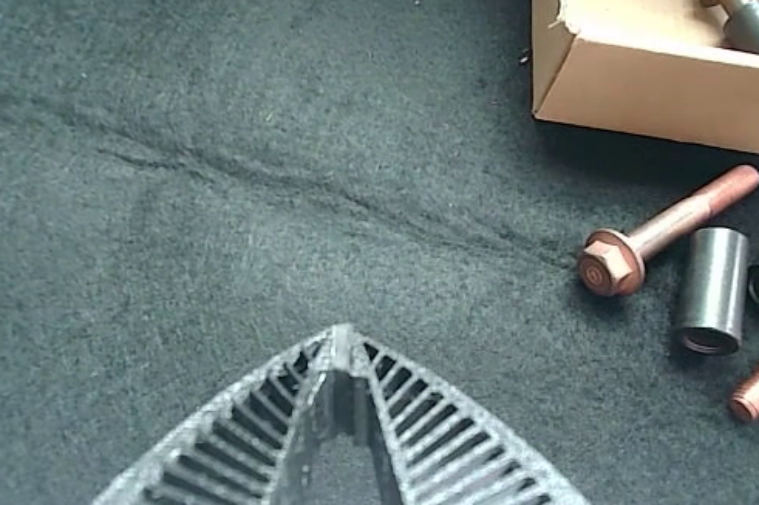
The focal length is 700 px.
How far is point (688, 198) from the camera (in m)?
0.23
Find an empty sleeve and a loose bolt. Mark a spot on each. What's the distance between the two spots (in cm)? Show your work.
Empty sleeve: at (708, 289), depth ≈ 20.9 cm
Loose bolt: at (673, 226), depth ≈ 21.9 cm
Gap across the image ≈ 2.0 cm
Depth gap = 21.9 - 20.9 = 1.0 cm
Distance = √(gap across the image² + depth gap²) = √(2.0² + 1.0²) = 2.2 cm
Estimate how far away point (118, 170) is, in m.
0.21
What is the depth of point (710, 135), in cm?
24.2
